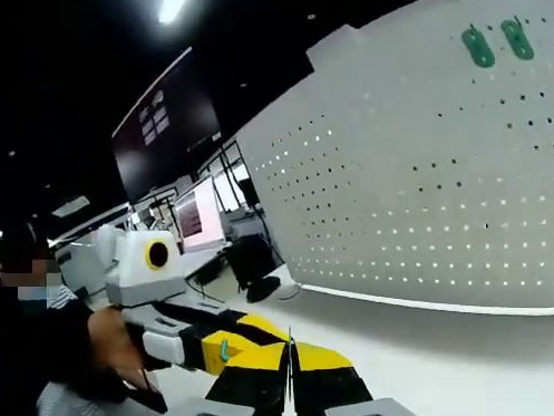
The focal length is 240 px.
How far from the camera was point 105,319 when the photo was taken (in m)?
0.16

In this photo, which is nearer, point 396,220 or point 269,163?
point 396,220

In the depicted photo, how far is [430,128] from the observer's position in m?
0.21

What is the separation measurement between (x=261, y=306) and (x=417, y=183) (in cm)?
41.3

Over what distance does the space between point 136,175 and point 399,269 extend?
0.95 meters

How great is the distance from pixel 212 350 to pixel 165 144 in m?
0.76

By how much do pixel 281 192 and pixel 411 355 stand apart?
0.35m

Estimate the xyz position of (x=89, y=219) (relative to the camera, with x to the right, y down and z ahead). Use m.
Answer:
(-4.895, 0.138, 4.731)

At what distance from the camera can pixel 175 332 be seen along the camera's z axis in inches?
5.11

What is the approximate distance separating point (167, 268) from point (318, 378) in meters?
0.17

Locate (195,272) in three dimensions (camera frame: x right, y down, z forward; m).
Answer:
(-0.236, 0.182, 0.633)

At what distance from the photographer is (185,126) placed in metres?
0.67

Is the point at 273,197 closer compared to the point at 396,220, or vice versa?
the point at 396,220

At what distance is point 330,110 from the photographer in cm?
30.2

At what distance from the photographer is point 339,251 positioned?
38.5 centimetres

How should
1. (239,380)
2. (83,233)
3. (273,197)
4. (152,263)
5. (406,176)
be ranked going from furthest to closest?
(83,233)
(273,197)
(406,176)
(152,263)
(239,380)

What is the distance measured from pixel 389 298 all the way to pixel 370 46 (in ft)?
1.20

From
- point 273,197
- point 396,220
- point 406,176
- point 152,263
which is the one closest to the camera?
point 152,263

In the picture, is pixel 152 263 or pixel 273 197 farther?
pixel 273 197

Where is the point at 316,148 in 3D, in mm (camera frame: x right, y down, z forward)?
(58, -90, 348)

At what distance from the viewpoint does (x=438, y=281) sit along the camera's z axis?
0.25 m

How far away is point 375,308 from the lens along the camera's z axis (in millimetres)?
333

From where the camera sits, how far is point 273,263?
2.76 metres
